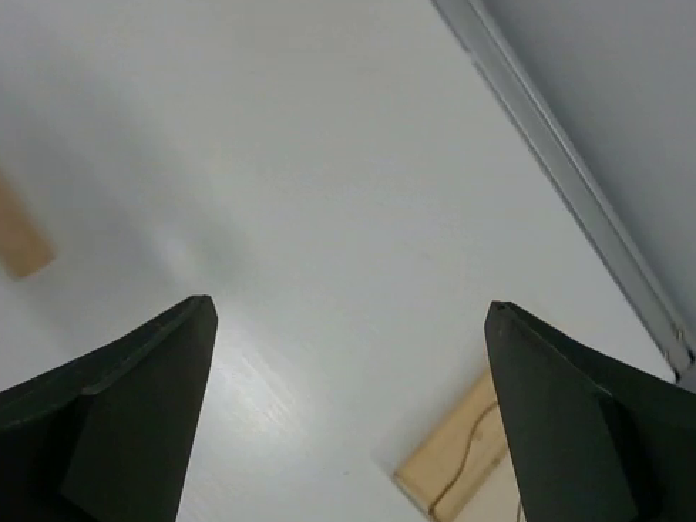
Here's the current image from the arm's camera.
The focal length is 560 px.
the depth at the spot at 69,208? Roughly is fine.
0.36 meters
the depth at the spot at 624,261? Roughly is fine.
0.54 meters
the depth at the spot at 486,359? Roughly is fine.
0.48 meters
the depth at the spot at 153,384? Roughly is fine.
0.11 meters
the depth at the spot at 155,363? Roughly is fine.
0.11 meters
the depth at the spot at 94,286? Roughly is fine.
0.36 meters
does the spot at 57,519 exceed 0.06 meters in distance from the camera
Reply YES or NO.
YES
